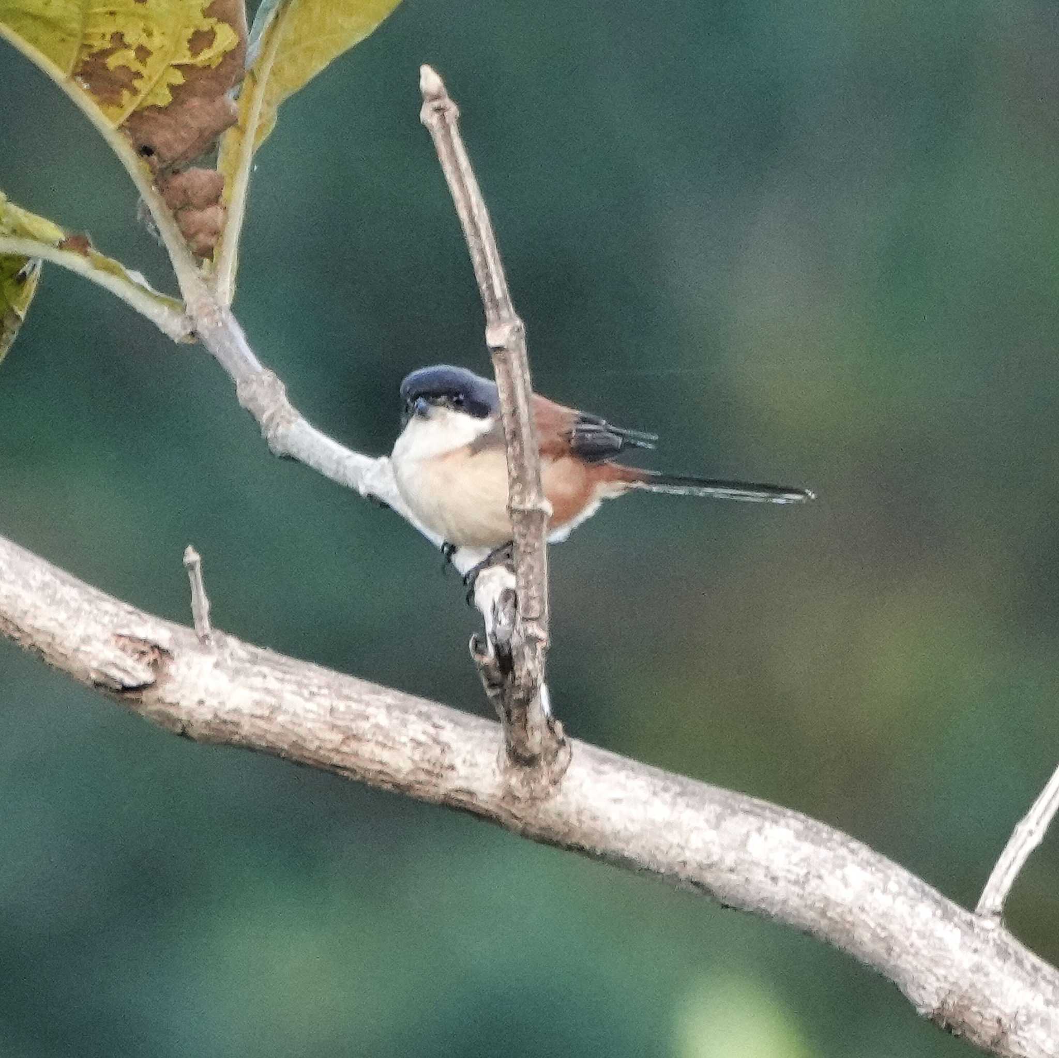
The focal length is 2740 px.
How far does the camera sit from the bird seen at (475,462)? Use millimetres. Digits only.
1030
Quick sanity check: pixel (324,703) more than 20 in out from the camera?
Yes
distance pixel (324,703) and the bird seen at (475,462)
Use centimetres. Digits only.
26.9
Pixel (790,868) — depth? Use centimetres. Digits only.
76.5
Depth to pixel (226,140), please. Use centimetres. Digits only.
83.8
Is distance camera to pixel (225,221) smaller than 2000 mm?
Yes
